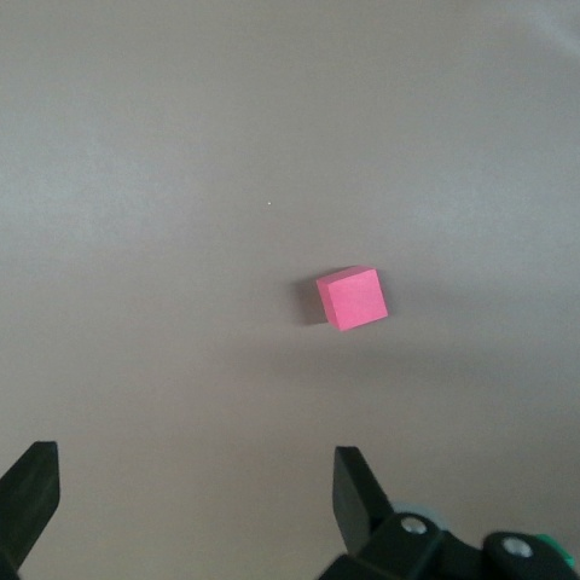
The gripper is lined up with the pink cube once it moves one hundred fifty-seven millimetres right and twenty-seven millimetres up.
